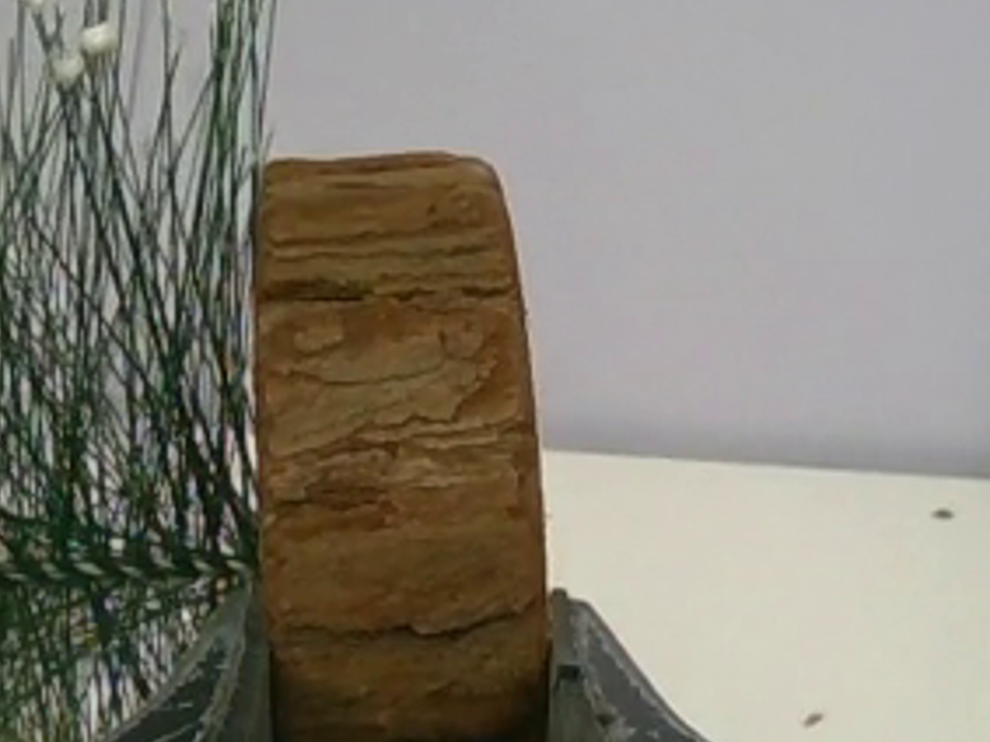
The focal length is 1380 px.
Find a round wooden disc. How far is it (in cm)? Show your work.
Location: (404, 530)
Edge pixels: (259, 545), (539, 528)
Size in pixels = √((539 − 259)² + (545 − 528)²) = 281 px
True size ≈ 2.5 cm
Distance = focal length × true size / size in pixels = 1380 × 2.5 / 281 = 12.3 cm
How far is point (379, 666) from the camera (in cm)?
12.5
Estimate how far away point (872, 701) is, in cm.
65.1
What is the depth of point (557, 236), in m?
0.674
